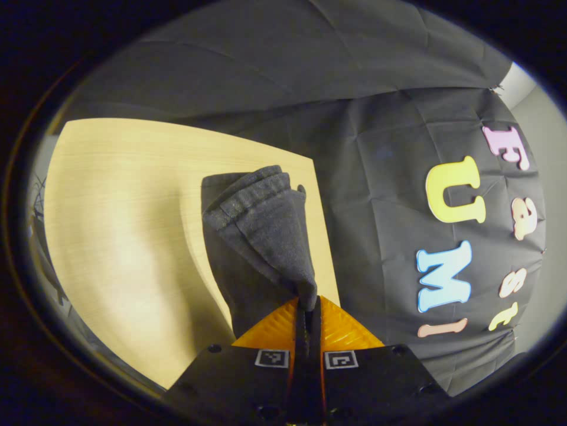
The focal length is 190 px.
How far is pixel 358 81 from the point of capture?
0.765 m

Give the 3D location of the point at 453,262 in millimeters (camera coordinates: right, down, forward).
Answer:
(819, 275, 613)

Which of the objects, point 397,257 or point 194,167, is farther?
point 397,257

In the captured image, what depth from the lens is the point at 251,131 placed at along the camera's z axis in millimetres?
1304

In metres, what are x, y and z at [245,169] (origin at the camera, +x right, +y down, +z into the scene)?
(-0.102, -0.129, 0.481)

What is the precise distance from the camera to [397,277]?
0.766m

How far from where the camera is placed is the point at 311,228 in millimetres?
732

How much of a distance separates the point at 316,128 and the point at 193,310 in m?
1.202

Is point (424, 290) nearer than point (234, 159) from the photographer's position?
No

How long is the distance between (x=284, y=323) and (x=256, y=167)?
1.608 feet

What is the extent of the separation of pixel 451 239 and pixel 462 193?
0.916ft

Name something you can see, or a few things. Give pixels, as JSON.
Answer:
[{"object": "hemmed cuff", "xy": [251, 195]}]

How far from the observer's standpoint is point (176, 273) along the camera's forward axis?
0.274 metres

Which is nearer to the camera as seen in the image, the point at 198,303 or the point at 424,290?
the point at 198,303

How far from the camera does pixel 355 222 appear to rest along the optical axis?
90.3cm

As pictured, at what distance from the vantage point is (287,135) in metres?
1.171

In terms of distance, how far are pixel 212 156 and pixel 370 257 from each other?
0.842 metres

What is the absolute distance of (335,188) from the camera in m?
0.977
